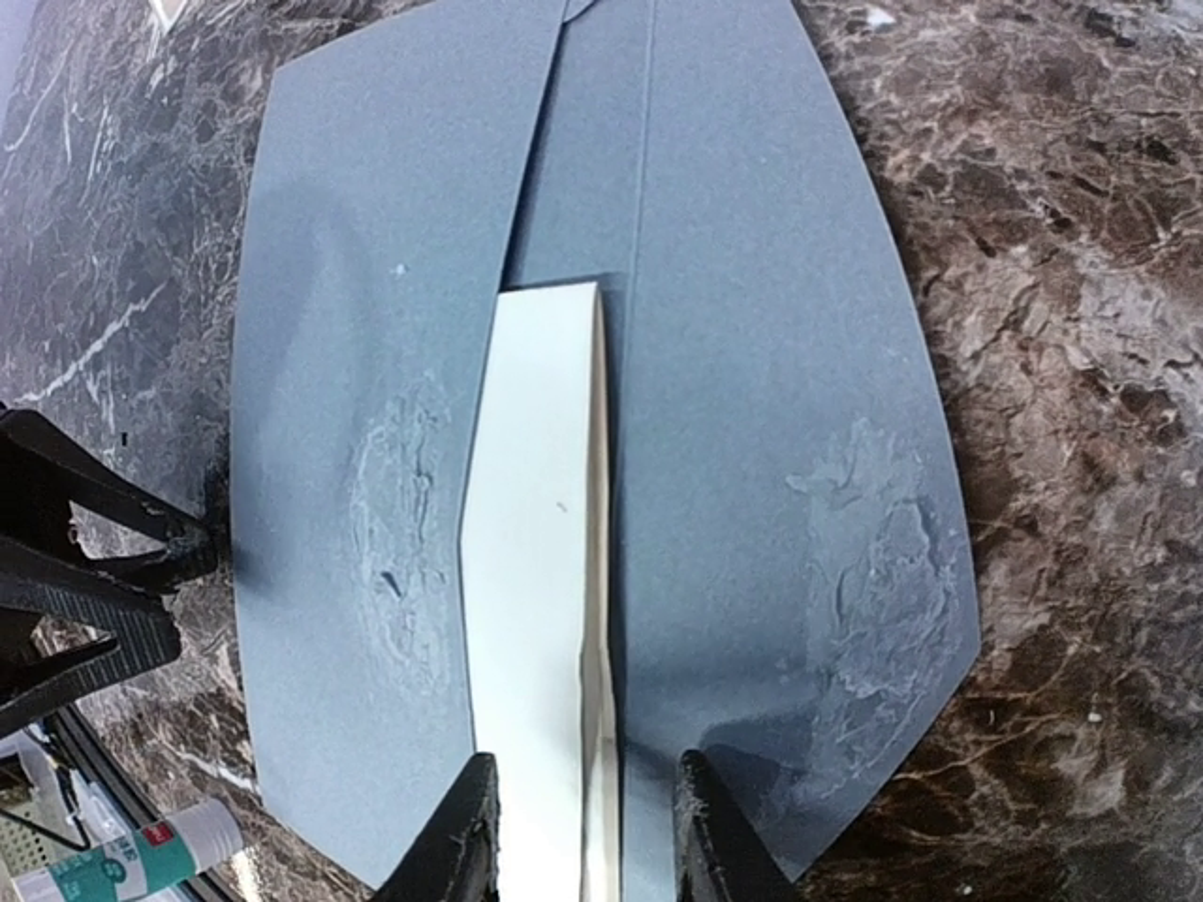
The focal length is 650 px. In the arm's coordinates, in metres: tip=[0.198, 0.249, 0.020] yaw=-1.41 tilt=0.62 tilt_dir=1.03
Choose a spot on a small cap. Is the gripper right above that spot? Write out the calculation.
Small cap: at (207, 825)
Where the gripper would land: (613, 753)
Offset right in the image ≈ -0.157 m
Offset up in the image ≈ -0.087 m
Image right, in the arm's axes = (cos(yaw), sin(yaw)) = (cos(-1.41), sin(-1.41)) = (0.160, -0.987)
Image up, in the arm's axes = (-sin(yaw), cos(yaw)) = (0.987, 0.160)
Move = offset right * image right + offset up * image up = -0.157 * (0.160, -0.987) + (-0.087) * (0.987, 0.160) = (-0.111, 0.141) m
Target = tip + move = (0.198, 0.249) + (-0.111, 0.141) = (0.087, 0.390) m
Distance to move = sqrt((-0.111)^2 + 0.141^2) = 0.179 m
Lined up (within 0.02 m)? 0.179 >= 0.02, so no
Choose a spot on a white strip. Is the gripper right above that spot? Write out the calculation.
White strip: at (532, 540)
Where the gripper would land: (613, 753)
Offset right in the image ≈ -0.014 m
Offset up in the image ≈ 0.037 m
Image right, in the arm's axes = (cos(yaw), sin(yaw)) = (cos(-1.41), sin(-1.41)) = (0.160, -0.987)
Image up, in the arm's axes = (-sin(yaw), cos(yaw)) = (0.987, 0.160)
Move = offset right * image right + offset up * image up = -0.014 * (0.160, -0.987) + 0.037 * (0.987, 0.160) = (0.034, 0.020) m
Target = tip + move = (0.198, 0.249) + (0.034, 0.020) = (0.232, 0.269) m
Distance to move = sqrt(0.034^2 + 0.020^2) = 0.039 m
Lined up (within 0.02 m)? 0.039 >= 0.02, so no
